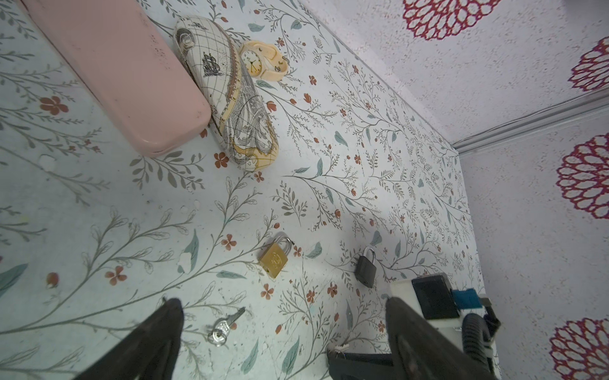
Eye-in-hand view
the brass lock at column 273, row 260 left or right of hand: left
side shift to align with the black padlock: right by 0.11 m
end effector to the black padlock axial: 0.15 m
the brass lock at column 273, row 260 approach depth from the gripper tips: 0.10 m
